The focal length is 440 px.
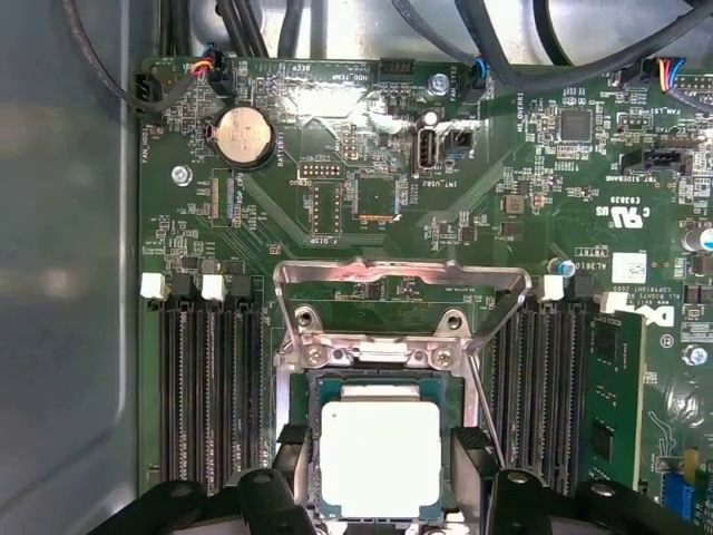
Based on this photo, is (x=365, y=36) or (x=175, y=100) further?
(x=365, y=36)

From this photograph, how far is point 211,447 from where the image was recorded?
16.6cm

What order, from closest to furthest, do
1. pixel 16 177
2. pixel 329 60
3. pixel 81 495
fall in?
1. pixel 16 177
2. pixel 81 495
3. pixel 329 60

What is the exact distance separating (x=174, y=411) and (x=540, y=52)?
20.0 cm

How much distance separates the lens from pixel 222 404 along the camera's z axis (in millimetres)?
165

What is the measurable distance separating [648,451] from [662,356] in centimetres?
3.8

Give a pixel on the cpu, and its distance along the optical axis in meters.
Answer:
(379, 458), 0.155 meters

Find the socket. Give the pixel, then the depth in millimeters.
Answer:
(379, 382), 159 millimeters

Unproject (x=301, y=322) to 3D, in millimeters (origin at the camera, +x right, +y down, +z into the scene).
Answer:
(-21, 19, 166)

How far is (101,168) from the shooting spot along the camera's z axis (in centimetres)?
14.5

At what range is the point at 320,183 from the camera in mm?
165

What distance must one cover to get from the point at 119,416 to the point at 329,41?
0.165 m

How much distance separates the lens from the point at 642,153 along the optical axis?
0.506 ft

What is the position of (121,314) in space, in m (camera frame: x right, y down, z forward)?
(-0.085, 0.015, 0.158)

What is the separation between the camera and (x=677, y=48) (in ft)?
0.567

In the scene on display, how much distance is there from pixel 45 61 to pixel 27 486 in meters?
0.112

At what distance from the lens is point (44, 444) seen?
12.0 centimetres

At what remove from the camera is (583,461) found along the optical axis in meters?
0.162

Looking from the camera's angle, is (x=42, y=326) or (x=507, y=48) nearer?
(x=42, y=326)
